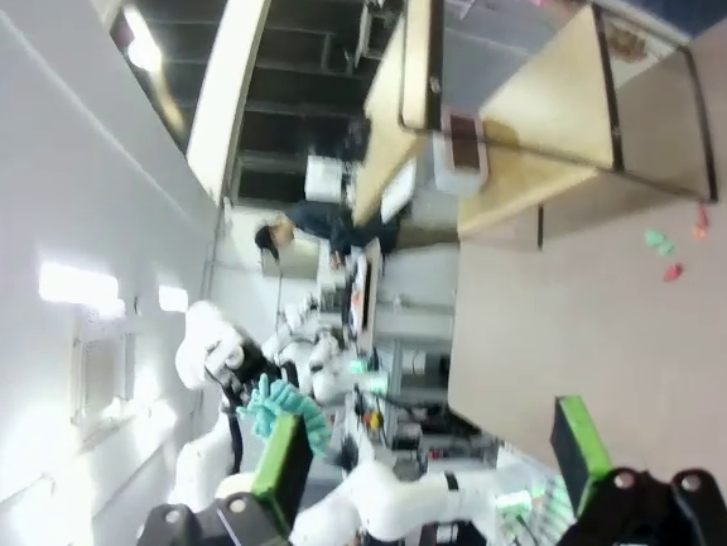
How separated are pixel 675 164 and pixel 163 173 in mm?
3805

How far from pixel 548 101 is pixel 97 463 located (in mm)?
3242

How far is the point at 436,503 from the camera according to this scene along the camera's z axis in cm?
86.8

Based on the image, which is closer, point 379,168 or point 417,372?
point 379,168

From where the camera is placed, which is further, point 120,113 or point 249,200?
point 249,200

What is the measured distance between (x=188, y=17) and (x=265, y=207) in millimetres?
2632

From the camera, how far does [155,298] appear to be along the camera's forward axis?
3681 millimetres

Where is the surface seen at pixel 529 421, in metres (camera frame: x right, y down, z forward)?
(0.289, 0.259, 0.727)

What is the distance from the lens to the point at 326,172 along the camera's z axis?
4.798m

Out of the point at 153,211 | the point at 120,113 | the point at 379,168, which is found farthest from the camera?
the point at 153,211

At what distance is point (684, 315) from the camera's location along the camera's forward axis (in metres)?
0.417

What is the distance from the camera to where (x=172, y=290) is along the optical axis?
162.36 inches

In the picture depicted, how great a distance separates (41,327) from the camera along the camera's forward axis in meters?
1.921

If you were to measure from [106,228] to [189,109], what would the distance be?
8.813 feet

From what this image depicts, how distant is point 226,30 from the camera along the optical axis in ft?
15.709

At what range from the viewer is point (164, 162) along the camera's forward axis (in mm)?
3529

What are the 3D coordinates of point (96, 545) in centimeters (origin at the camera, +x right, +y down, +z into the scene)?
(-184.9, 184.4, 231.6)

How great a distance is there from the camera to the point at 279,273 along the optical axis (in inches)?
215.10

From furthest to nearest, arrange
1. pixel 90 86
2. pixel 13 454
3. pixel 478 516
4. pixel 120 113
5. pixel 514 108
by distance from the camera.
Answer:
pixel 120 113 > pixel 90 86 > pixel 13 454 > pixel 478 516 > pixel 514 108

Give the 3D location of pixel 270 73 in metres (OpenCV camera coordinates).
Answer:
(-1.208, -2.569, 5.405)

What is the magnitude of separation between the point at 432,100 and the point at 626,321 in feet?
1.285

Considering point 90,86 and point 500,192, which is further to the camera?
point 90,86

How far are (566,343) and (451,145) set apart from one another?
352 millimetres
